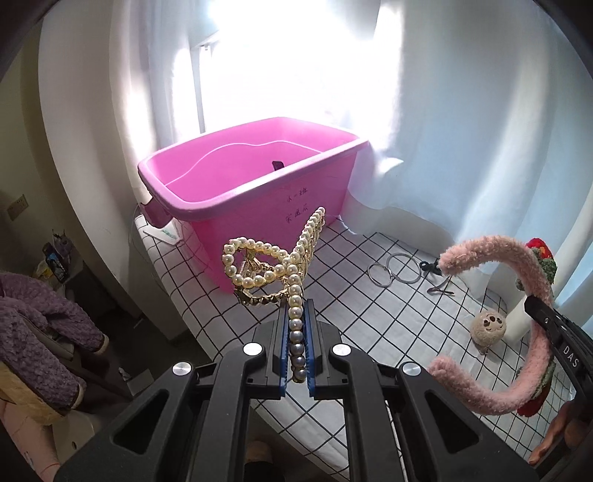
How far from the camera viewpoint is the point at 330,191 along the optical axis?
380mm

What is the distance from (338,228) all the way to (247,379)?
16.67 inches

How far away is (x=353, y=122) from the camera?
0.416m

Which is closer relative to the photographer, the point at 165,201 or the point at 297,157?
the point at 165,201

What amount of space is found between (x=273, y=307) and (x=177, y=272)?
0.190 metres

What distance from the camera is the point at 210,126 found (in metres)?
0.530

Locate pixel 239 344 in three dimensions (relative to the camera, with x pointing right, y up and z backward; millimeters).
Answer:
(-79, -134, -290)

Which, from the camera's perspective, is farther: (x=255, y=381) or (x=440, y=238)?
(x=440, y=238)

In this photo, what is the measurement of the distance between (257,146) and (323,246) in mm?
271

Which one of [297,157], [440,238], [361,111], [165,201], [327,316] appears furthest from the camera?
[297,157]

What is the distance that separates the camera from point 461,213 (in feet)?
1.082

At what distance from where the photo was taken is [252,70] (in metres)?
0.487

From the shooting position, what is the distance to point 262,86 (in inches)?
18.39

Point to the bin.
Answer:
(259, 178)

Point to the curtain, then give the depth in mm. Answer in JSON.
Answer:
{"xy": [463, 111], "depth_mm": 239}

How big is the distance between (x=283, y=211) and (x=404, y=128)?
0.233 metres

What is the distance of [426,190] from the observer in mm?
371

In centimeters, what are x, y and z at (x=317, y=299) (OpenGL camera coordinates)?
(3.3, -8.0, -34.8)

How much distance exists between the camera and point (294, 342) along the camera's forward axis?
95mm
